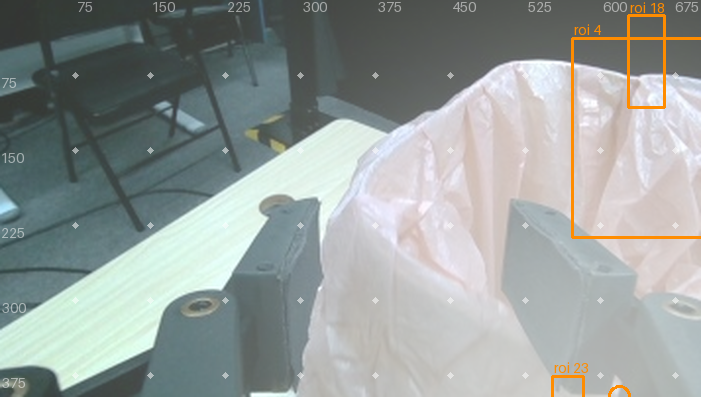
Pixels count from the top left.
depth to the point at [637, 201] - 6.9 inches.
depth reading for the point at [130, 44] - 62.6 inches.
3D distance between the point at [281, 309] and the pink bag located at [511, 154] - 6.4 inches.
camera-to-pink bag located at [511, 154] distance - 8.0 inches.
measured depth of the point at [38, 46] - 65.9 inches.
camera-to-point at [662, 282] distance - 7.0 inches.
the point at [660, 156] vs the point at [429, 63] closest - The point at [660, 156].
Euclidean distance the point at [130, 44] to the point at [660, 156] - 69.9 inches.
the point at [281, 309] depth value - 2.9 inches.
